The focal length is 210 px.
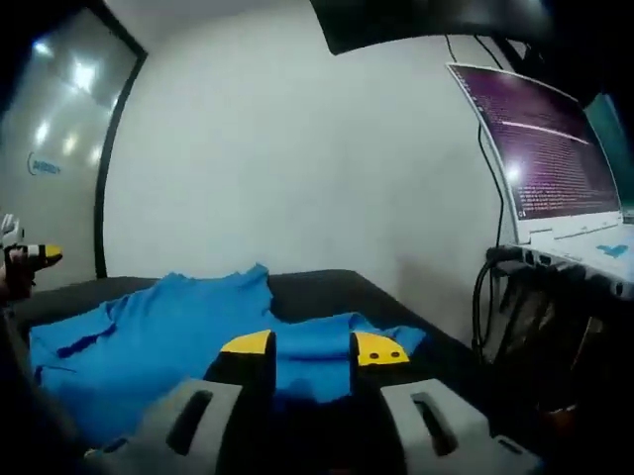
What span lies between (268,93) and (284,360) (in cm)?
91.0

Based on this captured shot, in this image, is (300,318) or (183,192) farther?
(183,192)

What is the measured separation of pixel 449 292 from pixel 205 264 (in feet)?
3.293

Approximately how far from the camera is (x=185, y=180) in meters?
0.704

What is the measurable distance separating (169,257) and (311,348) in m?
0.782

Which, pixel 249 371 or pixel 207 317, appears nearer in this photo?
pixel 249 371

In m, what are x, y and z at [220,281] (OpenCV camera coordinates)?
(-0.293, 0.140, 0.590)

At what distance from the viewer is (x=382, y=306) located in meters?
0.324

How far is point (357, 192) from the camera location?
72.6 cm

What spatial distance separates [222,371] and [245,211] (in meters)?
0.702

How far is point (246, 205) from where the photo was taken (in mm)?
714

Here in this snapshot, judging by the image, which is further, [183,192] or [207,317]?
[183,192]

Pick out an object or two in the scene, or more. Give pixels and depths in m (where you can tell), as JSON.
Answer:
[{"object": "blue cloth", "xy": [168, 332], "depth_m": 0.222}, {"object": "dark table", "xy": [327, 292], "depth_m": 0.446}, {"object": "laptop", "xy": [545, 168]}]

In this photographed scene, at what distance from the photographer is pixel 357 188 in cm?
72.6

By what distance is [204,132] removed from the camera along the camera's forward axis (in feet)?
2.312

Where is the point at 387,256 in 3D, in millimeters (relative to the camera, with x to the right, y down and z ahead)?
(266, 76, 736)

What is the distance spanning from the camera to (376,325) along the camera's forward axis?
0.257 metres

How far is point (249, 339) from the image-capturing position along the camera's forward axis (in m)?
0.091
